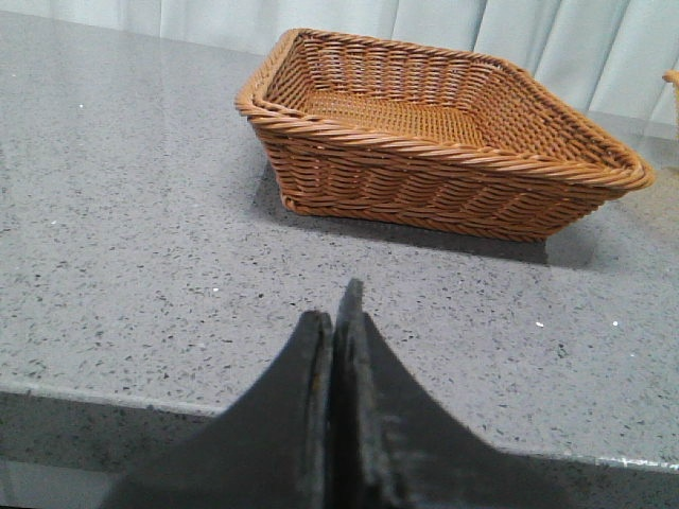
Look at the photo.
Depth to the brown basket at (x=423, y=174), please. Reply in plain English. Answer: Estimated at 28.4 cm.
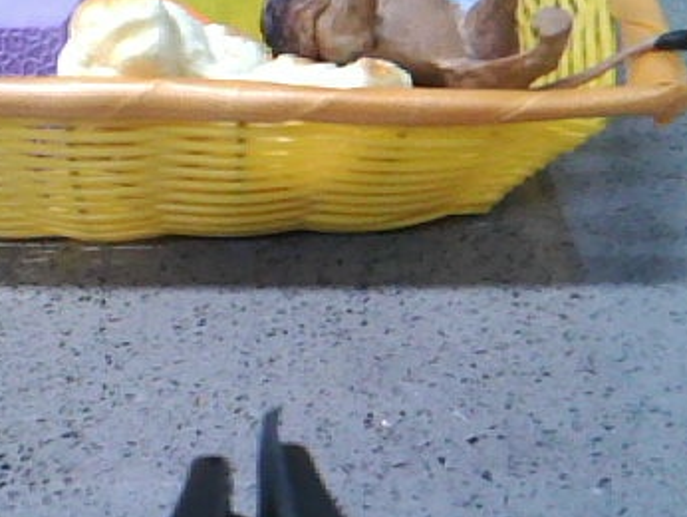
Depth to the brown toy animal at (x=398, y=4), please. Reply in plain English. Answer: Estimated at 28.4 cm.
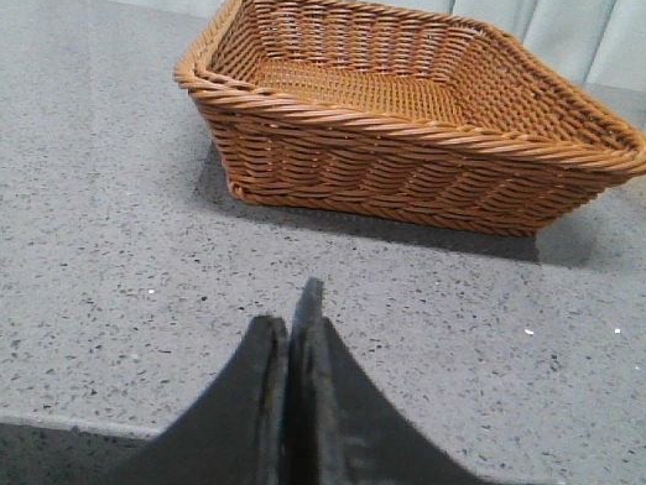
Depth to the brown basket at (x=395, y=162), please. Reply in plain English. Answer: Estimated at 28.9 cm.
